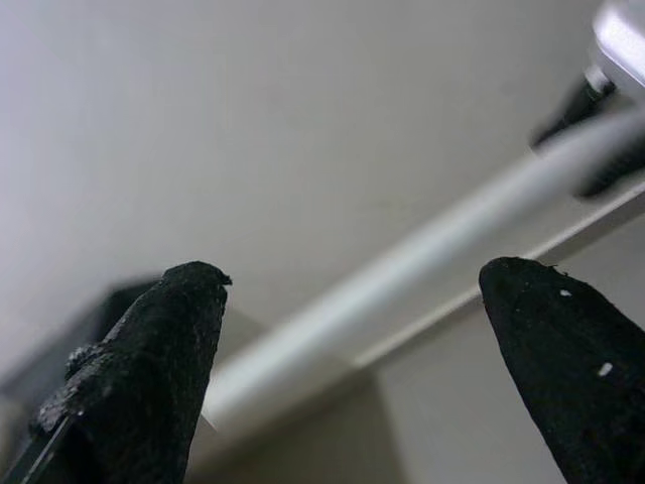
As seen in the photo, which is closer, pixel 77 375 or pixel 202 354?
pixel 77 375

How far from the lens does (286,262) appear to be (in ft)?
2.72

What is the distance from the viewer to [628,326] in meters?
0.07

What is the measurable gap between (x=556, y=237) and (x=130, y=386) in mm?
997

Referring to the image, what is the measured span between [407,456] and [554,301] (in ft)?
2.93

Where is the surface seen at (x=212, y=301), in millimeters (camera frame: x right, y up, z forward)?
(-25, -12, 88)

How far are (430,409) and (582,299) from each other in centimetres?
89.6

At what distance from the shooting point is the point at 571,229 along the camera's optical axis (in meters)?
0.89

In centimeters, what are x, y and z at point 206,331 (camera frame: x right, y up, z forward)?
(-2.5, -1.8, 8.4)

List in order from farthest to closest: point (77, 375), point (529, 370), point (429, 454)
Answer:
point (429, 454)
point (529, 370)
point (77, 375)

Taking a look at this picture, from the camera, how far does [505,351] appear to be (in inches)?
3.53

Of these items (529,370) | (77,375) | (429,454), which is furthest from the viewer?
(429,454)

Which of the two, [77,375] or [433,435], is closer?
[77,375]

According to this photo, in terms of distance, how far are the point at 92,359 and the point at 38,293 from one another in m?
0.91

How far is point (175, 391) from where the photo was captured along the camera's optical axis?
68mm

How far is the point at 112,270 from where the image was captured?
2.591ft

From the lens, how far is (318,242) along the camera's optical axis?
0.82 meters

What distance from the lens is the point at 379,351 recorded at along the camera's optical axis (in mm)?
1021

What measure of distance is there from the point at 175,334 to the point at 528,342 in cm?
6.6

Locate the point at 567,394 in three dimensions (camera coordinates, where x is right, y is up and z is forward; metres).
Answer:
(0.041, -0.025, 0.069)

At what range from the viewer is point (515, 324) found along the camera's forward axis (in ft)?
0.28

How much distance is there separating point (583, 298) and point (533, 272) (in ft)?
0.04

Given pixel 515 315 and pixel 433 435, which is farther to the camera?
pixel 433 435
